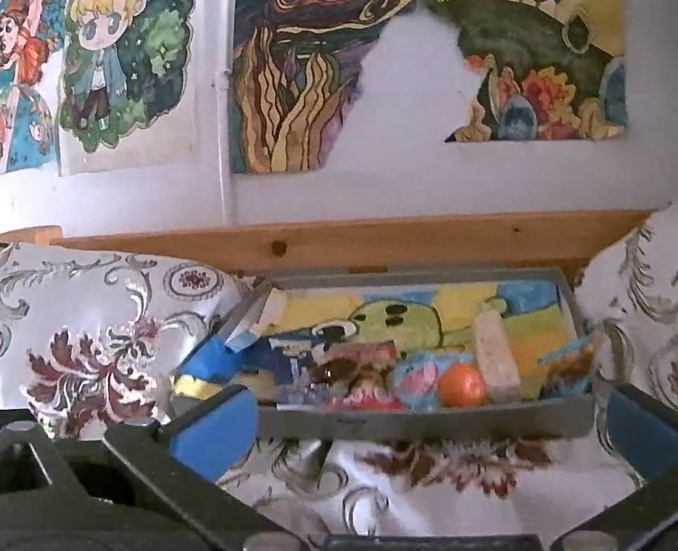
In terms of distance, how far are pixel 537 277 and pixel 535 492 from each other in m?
0.324

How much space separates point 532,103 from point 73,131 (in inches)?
26.94

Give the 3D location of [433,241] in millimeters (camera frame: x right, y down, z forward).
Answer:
(109, -39, 623)

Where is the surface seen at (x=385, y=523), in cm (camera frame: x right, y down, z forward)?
(2.4, 15.3, 30.9)

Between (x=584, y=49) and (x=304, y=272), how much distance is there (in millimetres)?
455

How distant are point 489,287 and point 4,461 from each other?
1.851ft

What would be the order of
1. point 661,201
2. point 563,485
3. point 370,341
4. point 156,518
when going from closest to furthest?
point 156,518 → point 563,485 → point 370,341 → point 661,201

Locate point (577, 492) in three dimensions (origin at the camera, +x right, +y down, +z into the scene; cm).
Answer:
(14.5, 13.9, 29.8)

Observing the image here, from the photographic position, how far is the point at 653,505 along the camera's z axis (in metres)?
0.058

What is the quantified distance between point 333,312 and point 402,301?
0.081 meters

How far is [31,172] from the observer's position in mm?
803

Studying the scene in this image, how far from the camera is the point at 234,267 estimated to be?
26.68 inches

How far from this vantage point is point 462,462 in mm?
342

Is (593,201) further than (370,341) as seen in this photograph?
Yes

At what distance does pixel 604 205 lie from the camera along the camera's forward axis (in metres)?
0.633

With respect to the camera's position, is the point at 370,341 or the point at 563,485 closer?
the point at 563,485

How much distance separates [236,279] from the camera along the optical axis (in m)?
0.638

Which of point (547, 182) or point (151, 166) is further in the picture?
point (151, 166)

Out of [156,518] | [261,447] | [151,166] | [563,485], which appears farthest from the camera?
[151,166]

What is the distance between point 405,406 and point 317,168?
39.3 centimetres

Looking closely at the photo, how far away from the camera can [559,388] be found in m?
0.374

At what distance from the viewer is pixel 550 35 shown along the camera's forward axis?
0.603 metres

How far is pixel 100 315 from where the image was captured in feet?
1.755
